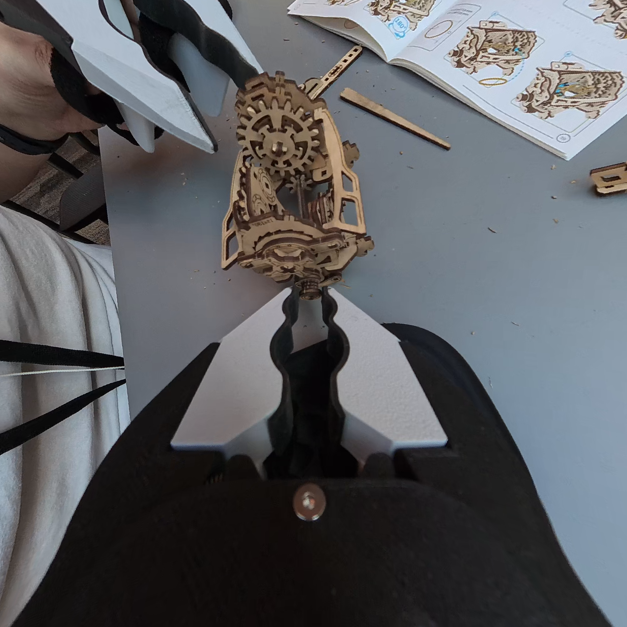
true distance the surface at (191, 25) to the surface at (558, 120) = 8 in
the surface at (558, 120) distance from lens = 6 in
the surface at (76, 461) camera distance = 7 in
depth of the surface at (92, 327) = 9 in
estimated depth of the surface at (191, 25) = 6 in
